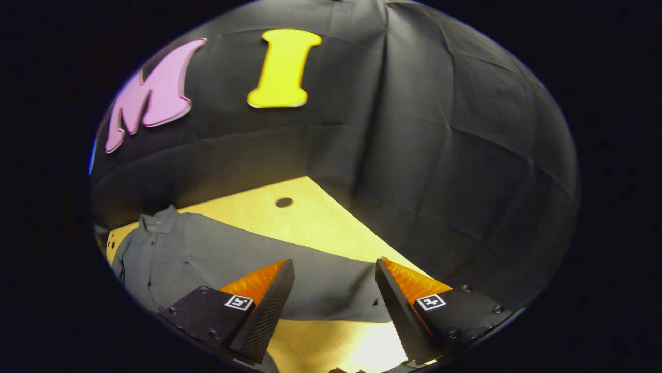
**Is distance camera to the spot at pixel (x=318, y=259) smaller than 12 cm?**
no

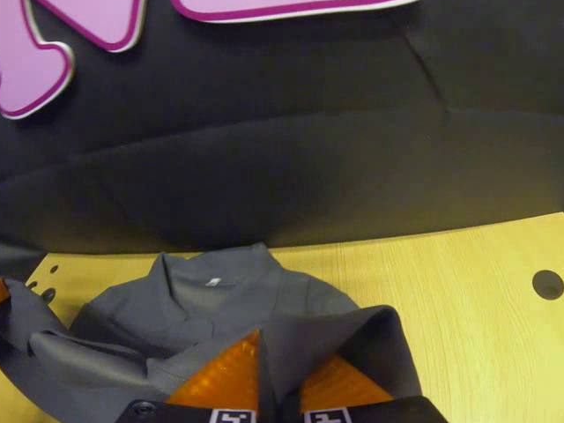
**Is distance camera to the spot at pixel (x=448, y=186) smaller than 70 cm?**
yes

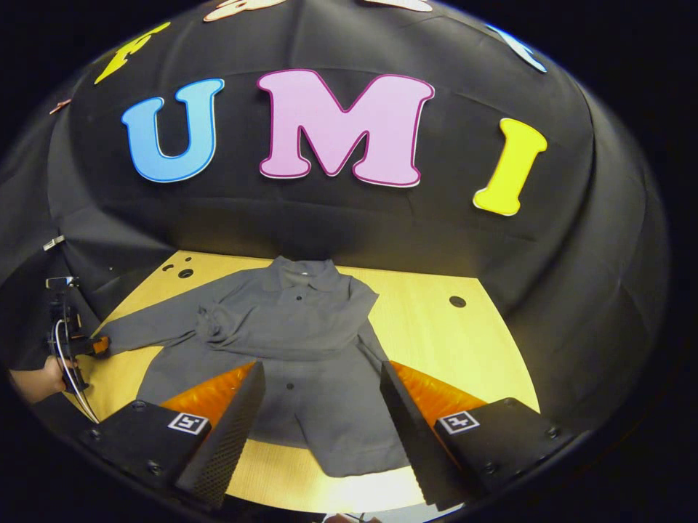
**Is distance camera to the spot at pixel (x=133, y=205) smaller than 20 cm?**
no

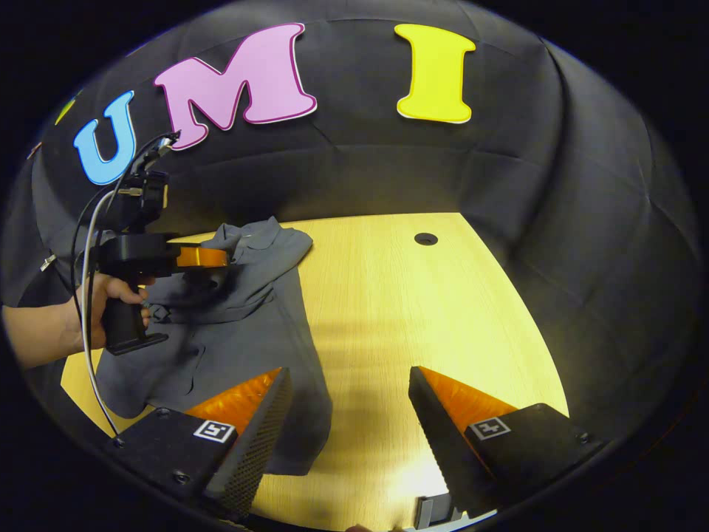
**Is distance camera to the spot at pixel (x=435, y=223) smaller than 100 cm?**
yes

